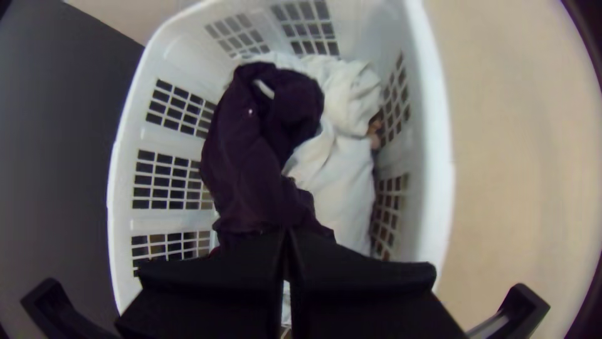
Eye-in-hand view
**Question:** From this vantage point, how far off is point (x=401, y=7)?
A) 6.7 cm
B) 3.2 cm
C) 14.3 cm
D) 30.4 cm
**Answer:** C

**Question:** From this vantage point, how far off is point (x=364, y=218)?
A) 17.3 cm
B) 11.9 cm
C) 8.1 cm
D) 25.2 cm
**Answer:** D

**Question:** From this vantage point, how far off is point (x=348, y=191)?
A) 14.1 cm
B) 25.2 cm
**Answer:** B

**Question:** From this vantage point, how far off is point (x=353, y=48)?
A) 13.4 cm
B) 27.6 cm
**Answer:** B

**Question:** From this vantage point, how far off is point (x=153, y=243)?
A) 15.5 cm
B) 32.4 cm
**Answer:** B

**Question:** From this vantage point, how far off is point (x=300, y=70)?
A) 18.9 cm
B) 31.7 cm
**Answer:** B

